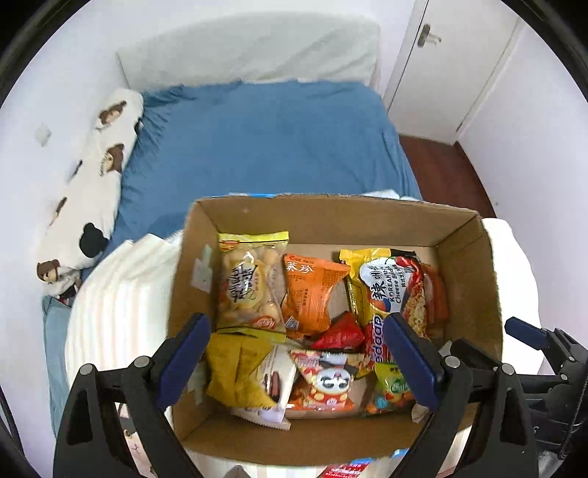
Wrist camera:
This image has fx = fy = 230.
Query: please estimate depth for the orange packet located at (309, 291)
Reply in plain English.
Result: Looks like 248 mm.
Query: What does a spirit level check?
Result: Whether a surface is level
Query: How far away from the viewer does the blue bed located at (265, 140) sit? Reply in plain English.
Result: Roughly 820 mm.
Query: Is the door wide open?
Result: No, the door looks closed.
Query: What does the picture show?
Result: A robot gripper is over an open cardboard box of colourful snack packets, with a blue-covered bed and a white door behind it.
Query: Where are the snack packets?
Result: Most of the snack packets are in the cardboard box.
